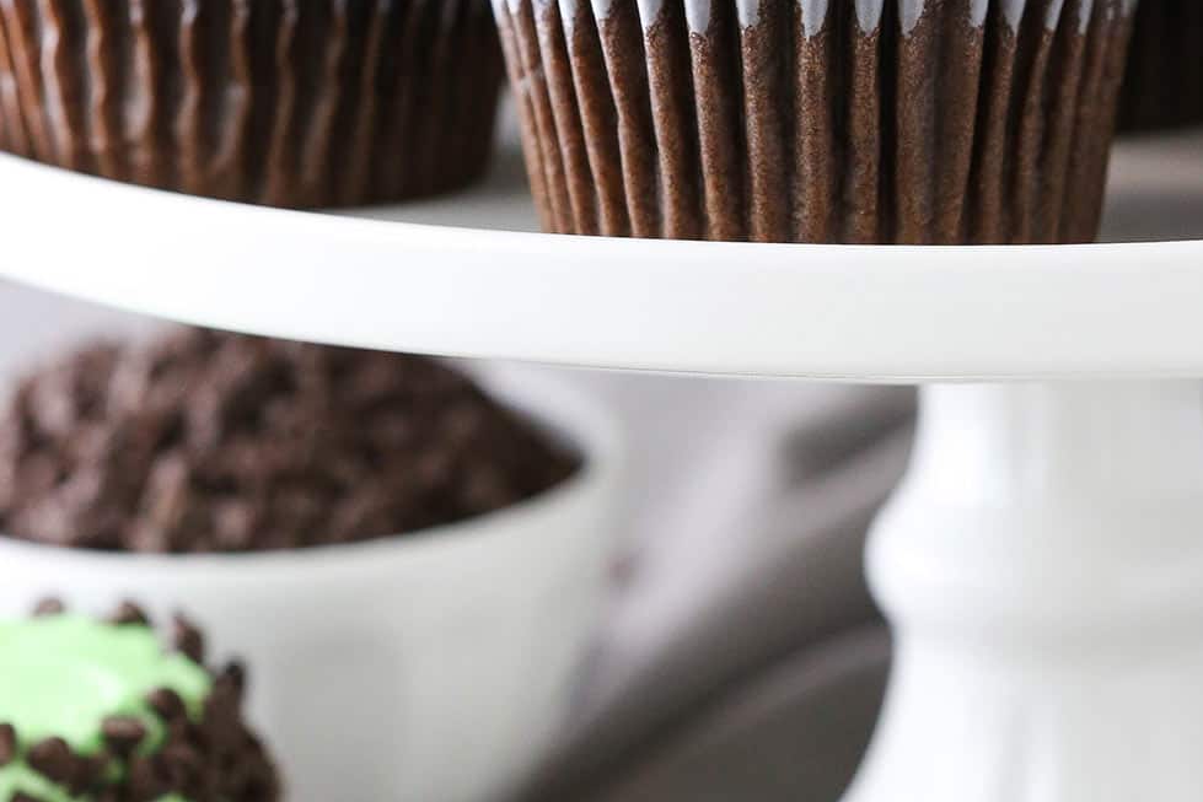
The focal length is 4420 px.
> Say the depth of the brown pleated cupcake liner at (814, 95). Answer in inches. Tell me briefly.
Around 17.4 in.
